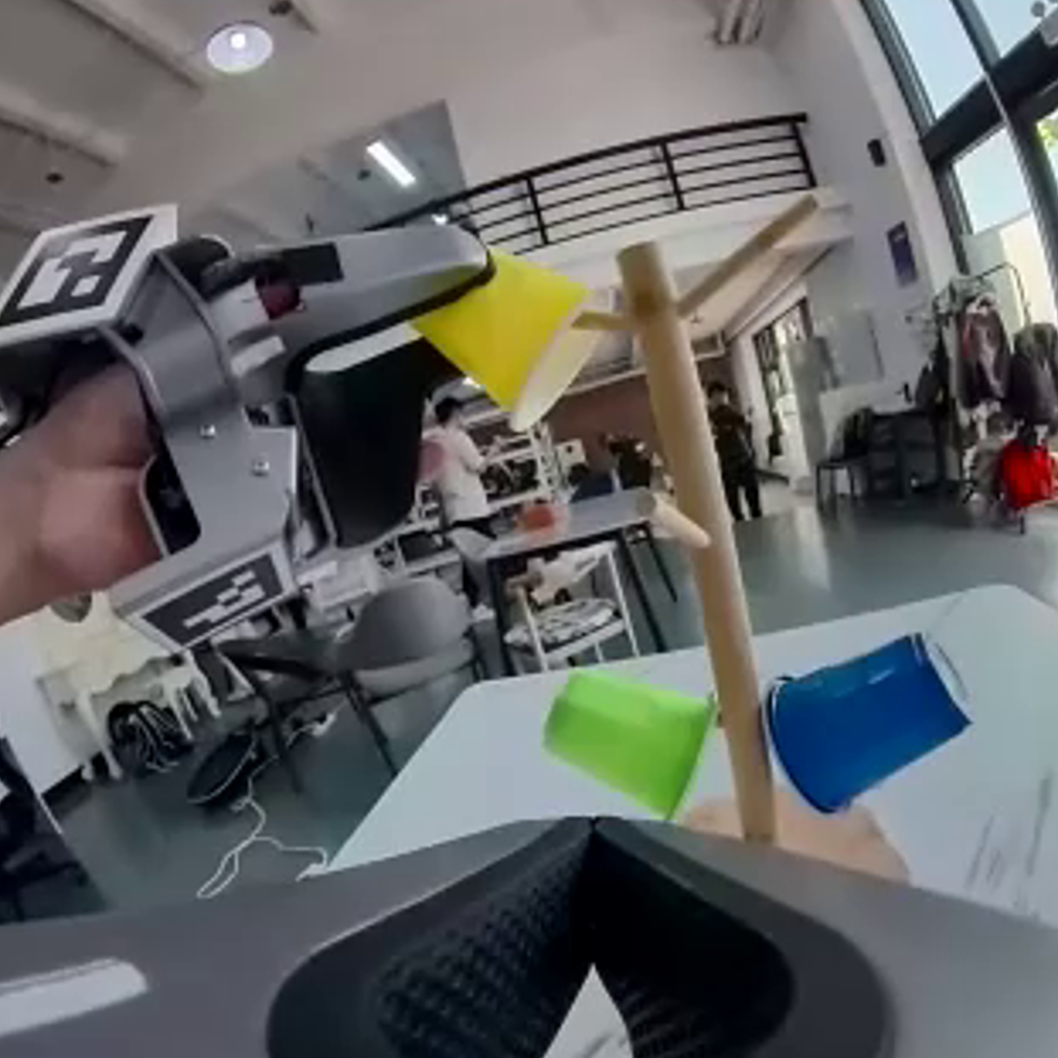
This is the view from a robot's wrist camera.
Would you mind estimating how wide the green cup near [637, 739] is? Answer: 0.055 m
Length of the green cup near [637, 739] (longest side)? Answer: 0.078 m
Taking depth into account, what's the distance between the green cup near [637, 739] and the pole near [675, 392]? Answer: 0.160 m
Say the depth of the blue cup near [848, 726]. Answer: 0.207 m
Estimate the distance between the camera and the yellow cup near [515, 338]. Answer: 0.193 m
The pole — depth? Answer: 0.204 m
